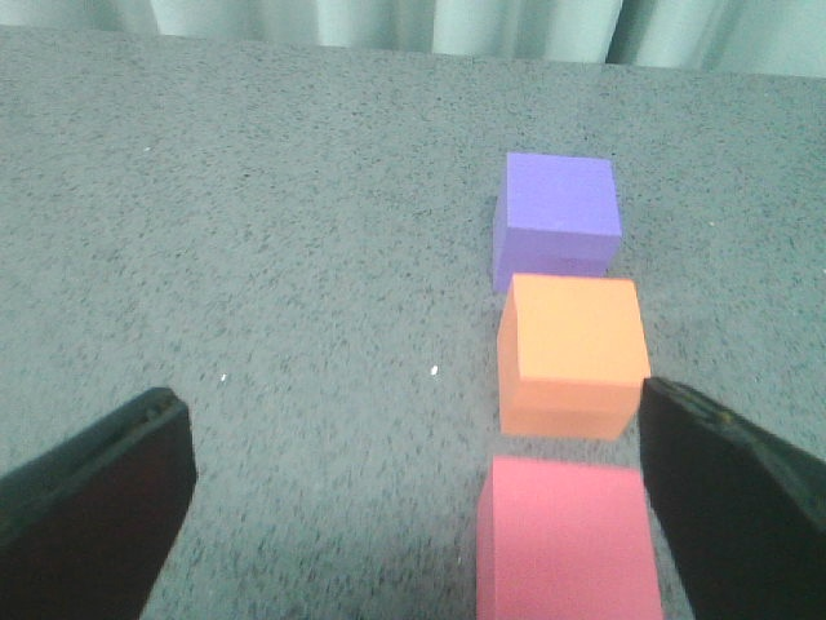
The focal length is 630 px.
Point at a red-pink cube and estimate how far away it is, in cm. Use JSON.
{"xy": [568, 535], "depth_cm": 23.6}
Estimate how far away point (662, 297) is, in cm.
38.1
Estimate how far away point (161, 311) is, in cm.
36.4
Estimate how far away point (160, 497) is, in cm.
8.6
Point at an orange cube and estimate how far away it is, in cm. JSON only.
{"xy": [571, 353], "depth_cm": 28.3}
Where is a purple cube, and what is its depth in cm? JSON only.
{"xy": [555, 220], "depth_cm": 33.7}
